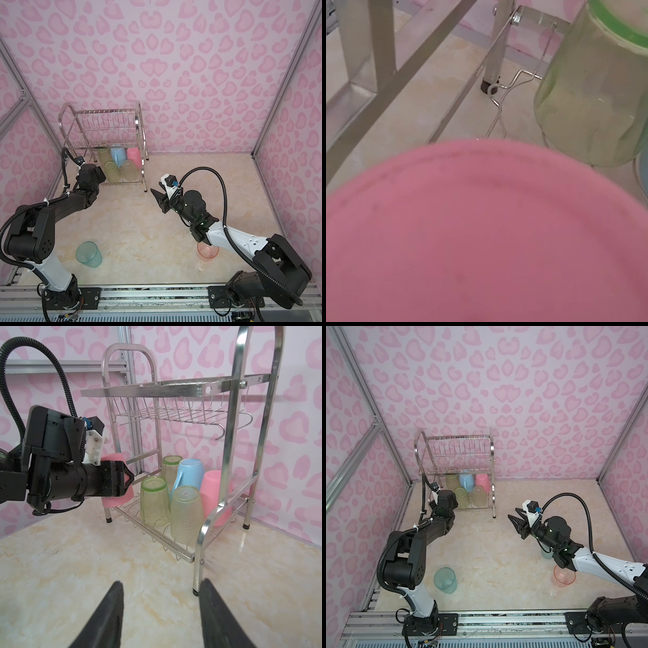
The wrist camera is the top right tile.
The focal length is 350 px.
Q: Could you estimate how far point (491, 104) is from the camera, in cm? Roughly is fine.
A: 32 centimeters or so.
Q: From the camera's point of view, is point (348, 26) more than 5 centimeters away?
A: Yes
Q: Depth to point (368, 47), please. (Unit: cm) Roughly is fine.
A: Estimated at 10 centimeters.
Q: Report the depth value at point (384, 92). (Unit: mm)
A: Roughly 121 millimeters.
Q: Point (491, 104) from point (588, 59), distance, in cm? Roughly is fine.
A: They're about 14 centimeters apart.
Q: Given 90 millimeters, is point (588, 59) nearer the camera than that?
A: No
